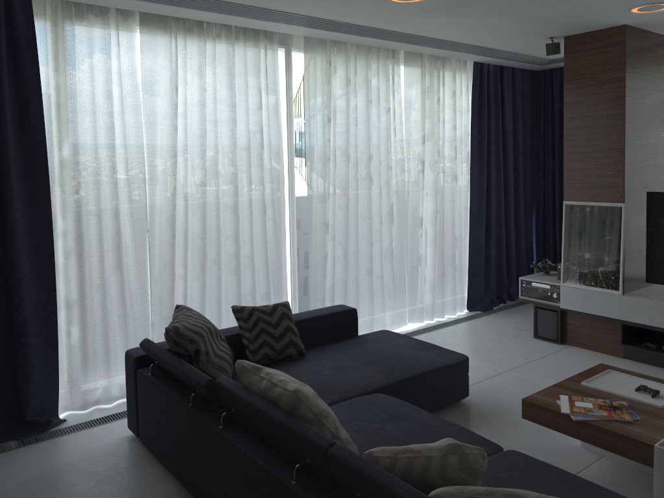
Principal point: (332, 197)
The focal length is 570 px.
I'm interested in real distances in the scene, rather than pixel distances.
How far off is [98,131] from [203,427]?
6.78ft

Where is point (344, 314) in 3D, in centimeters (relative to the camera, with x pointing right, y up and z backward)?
(9, -84, -411)

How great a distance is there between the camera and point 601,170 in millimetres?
4496

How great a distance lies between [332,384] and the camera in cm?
317

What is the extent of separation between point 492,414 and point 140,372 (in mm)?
2092

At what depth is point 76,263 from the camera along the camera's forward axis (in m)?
3.57

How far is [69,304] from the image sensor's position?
361cm

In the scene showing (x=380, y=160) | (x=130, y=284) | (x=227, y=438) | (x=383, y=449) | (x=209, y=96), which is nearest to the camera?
(x=383, y=449)

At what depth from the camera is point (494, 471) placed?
89.9 inches

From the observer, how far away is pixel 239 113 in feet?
14.1

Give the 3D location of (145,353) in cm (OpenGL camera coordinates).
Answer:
(-105, -88, -323)

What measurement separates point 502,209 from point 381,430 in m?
3.94

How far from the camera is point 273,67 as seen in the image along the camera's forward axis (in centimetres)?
442

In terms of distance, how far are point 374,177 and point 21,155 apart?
280 centimetres

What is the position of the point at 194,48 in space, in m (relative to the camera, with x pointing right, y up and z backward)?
(-0.98, 1.06, -4.05)

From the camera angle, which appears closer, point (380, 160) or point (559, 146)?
point (380, 160)

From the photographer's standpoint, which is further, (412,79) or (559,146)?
(559,146)

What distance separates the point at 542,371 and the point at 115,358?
3.01 meters

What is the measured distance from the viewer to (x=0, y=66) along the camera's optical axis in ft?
10.6

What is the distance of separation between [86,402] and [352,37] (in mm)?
3239

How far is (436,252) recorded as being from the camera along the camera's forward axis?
553cm

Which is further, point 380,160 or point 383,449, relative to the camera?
point 380,160

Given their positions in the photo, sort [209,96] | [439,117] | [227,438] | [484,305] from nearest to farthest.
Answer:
[227,438], [209,96], [439,117], [484,305]
